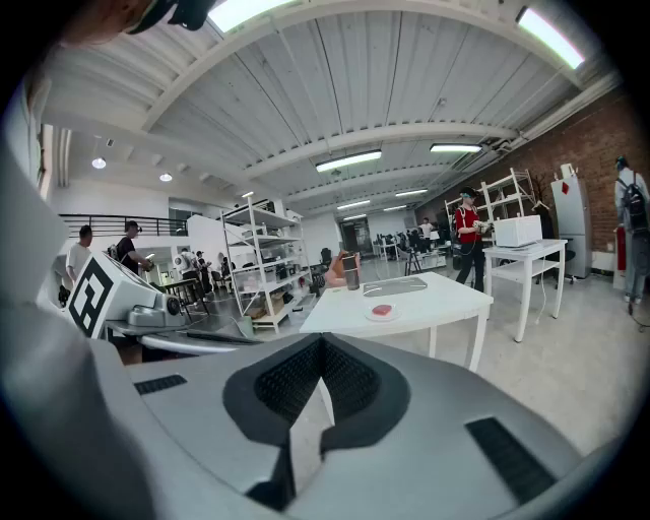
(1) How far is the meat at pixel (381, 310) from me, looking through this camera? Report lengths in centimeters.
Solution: About 58cm.
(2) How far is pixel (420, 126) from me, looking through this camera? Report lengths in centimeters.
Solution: About 185cm.
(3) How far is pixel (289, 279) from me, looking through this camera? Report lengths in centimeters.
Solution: About 285cm.
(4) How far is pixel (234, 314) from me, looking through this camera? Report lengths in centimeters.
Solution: About 234cm.
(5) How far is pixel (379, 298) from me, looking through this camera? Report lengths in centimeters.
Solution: About 77cm.
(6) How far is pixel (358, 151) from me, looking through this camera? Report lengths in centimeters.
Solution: About 278cm.
